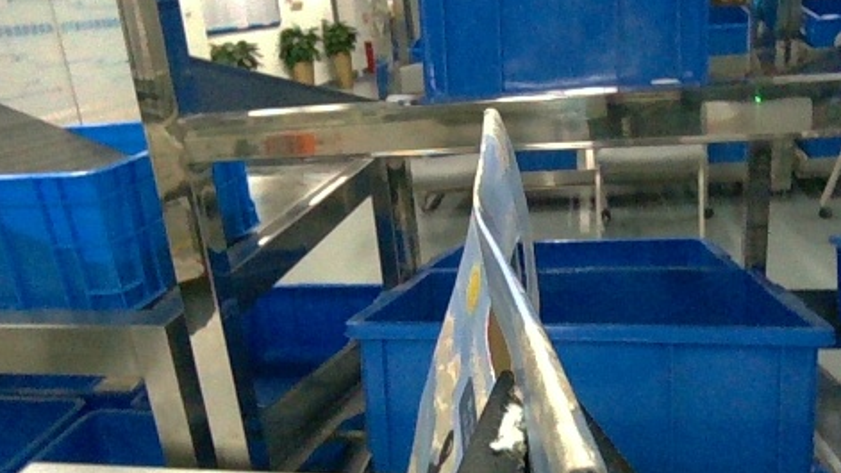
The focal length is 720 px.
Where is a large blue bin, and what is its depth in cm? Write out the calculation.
Pixel: (588, 15)
Endpoints: (423, 29), (707, 9)
Size in pixels = √((707 - 423)² + (29 - 9)²) = 285 px
Physical size ≈ 32.6 cm
Depth = focal length · physical size / size in pixels = 720 · 32.6 / 285 = 82.4 cm
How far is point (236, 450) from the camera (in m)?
0.736
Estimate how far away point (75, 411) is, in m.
1.267
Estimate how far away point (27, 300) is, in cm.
79.5
